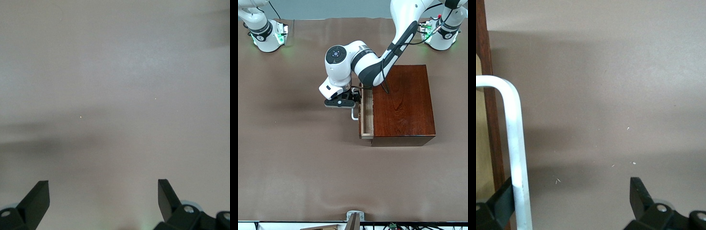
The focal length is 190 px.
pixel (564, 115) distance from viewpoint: 28.0 centimeters.
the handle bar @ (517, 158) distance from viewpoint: 12.6 centimeters.
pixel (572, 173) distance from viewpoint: 28.6 centimeters.
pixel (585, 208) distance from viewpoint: 29.0 centimeters.
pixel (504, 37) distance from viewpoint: 27.3 centimeters.
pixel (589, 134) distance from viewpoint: 28.1 centimeters.
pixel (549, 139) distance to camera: 28.3 centimeters.
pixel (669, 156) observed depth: 28.2 centimeters.
